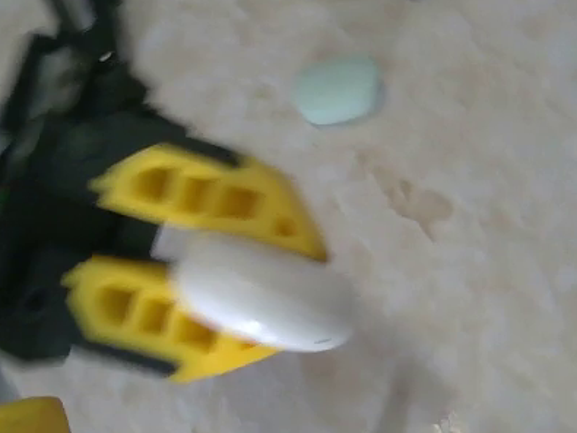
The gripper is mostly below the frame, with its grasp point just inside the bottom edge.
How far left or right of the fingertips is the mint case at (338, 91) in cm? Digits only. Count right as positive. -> 0.9
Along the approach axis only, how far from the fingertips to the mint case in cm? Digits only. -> 30.3
